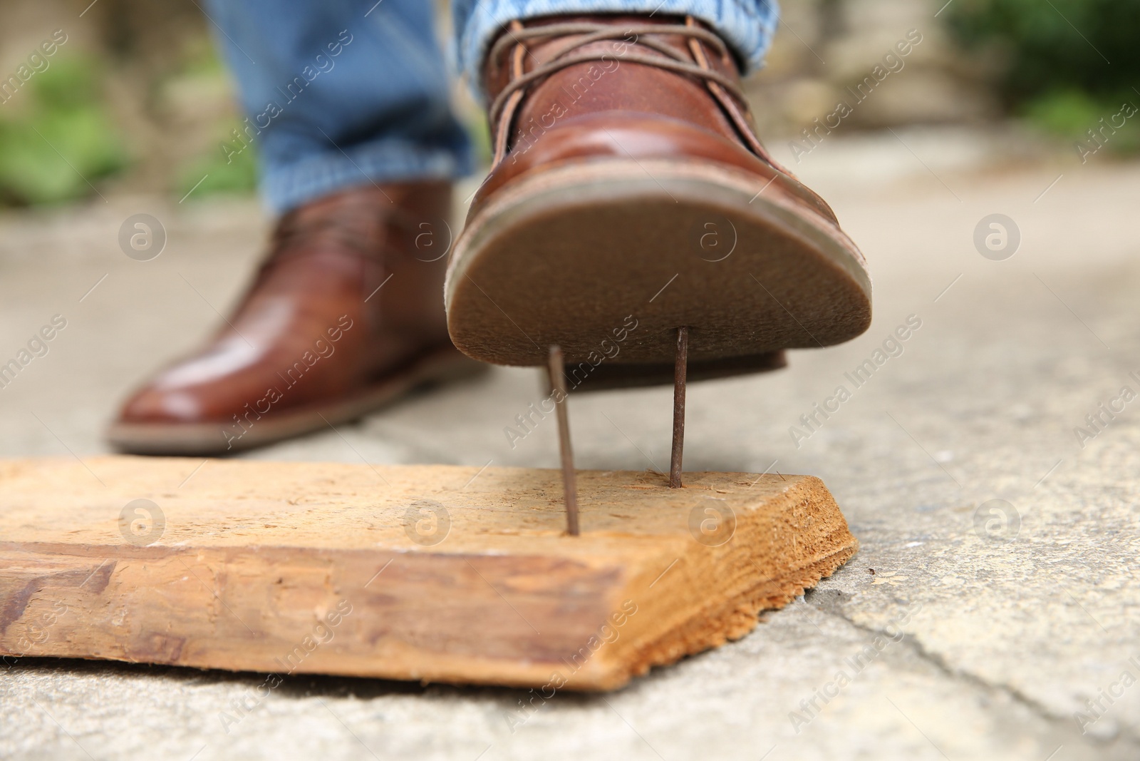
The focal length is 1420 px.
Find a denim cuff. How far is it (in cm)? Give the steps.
Location: (357, 171)
Edges: (259, 185), (469, 153)
Size in the image = √((469 - 259)² + (185 - 153)²) = 212 px
Physical size ≈ 14.0 cm
Depth = focal length × physical size / size in the image = 1420 × 14.0 / 212 = 93.8 cm
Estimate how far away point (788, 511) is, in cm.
59.4
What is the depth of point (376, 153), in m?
0.931
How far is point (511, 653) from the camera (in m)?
0.537
